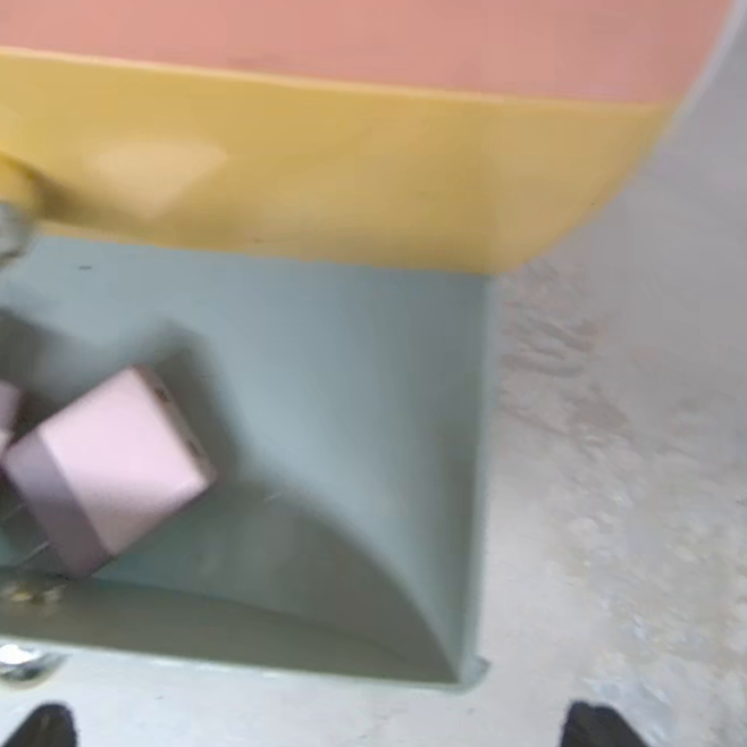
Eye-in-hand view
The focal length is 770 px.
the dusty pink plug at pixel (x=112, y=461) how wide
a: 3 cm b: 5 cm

b

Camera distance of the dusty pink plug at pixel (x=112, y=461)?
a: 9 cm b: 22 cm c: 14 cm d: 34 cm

b

